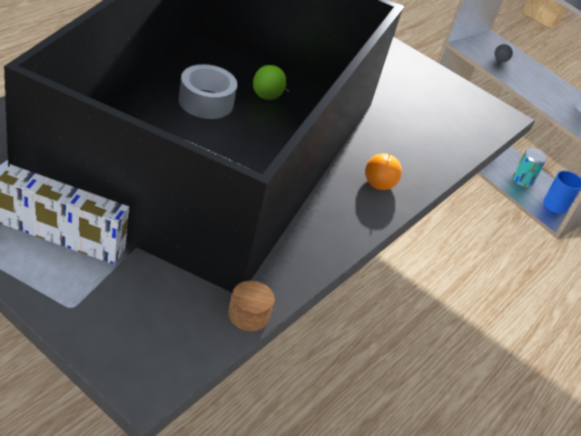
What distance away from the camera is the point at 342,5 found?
4.928ft

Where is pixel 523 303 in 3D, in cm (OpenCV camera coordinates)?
(65.2, 24.0, 227.0)

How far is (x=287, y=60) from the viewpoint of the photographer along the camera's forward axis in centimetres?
161.9

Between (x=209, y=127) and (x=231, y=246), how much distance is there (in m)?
0.39

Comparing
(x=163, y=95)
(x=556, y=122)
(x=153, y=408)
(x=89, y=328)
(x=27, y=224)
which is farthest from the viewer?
(x=556, y=122)

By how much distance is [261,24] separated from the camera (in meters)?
1.59

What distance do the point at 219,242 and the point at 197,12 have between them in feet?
2.18

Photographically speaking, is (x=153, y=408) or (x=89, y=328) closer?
(x=153, y=408)

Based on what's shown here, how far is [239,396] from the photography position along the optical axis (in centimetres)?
185.8

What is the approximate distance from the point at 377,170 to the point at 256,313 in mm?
399

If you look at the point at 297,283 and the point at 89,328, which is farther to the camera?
the point at 297,283

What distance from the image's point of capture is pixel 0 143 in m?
1.31

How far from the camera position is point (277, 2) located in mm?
1552

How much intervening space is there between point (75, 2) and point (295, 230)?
1981 mm

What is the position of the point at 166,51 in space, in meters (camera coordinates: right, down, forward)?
(-0.238, -0.320, 1.557)

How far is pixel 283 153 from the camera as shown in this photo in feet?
3.56

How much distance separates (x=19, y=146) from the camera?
118.4 cm
